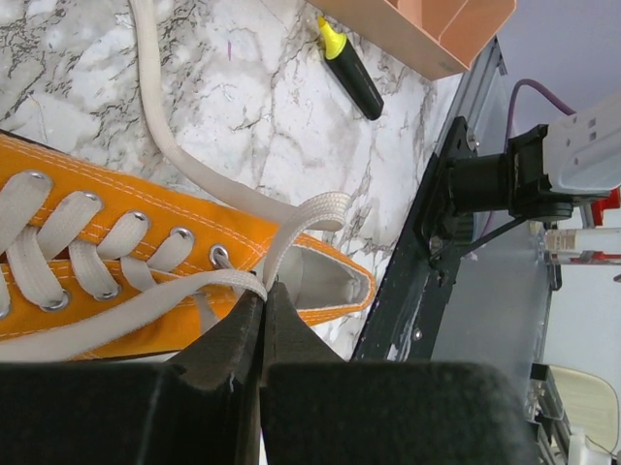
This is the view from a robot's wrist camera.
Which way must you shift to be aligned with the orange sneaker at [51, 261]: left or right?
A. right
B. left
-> B
